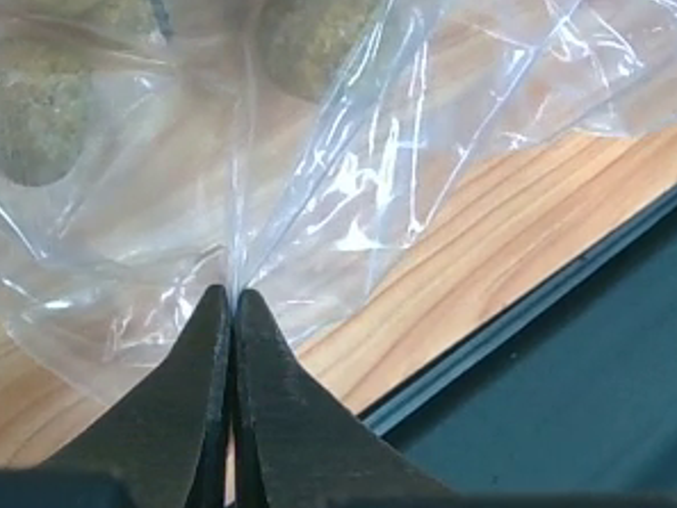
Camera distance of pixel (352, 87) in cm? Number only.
18.9

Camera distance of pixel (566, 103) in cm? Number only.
23.4

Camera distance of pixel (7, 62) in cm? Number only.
15.7

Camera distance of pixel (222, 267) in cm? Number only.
18.4

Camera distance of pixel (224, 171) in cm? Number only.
18.3

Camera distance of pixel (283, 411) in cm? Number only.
9.4

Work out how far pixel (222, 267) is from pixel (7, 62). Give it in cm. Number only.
5.9

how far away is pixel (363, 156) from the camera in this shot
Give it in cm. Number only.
19.8

